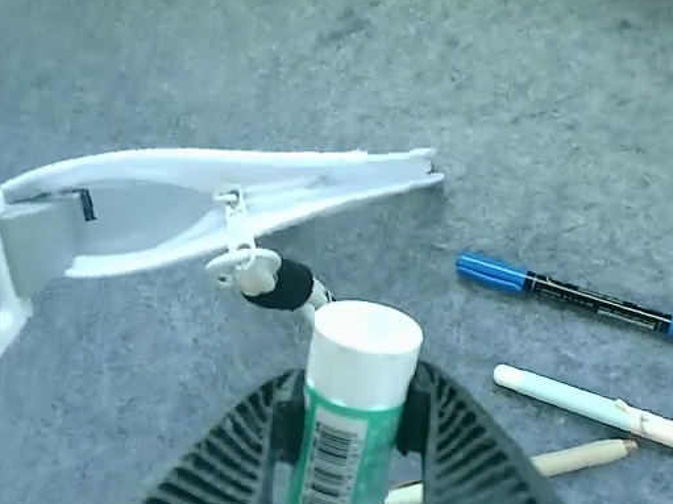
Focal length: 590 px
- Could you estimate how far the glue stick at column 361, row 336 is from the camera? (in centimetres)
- 11.9 cm
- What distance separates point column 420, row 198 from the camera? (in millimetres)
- 356 mm
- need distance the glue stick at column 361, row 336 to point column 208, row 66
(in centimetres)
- 37.2 cm
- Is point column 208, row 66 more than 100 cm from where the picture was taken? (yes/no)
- no
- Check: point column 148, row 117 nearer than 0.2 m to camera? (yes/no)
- no
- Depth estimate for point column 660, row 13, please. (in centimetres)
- 32.9 cm
